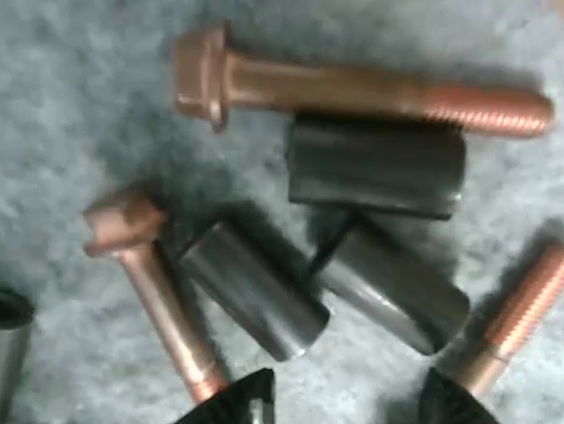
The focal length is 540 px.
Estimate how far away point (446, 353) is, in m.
0.14
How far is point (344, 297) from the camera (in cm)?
11.8
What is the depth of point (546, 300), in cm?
12.4
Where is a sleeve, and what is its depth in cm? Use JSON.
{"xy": [254, 288], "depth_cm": 11.6}
